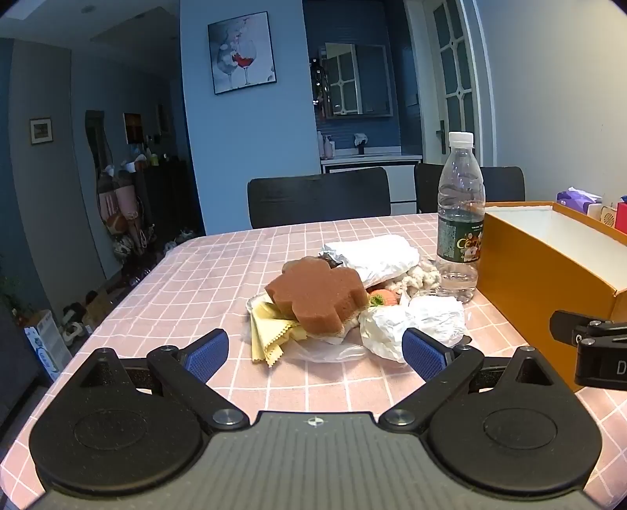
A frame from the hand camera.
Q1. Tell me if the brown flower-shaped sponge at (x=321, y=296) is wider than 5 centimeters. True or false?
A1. true

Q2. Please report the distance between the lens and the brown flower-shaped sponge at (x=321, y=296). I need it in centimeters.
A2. 30

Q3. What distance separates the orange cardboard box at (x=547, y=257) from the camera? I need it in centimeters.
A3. 24

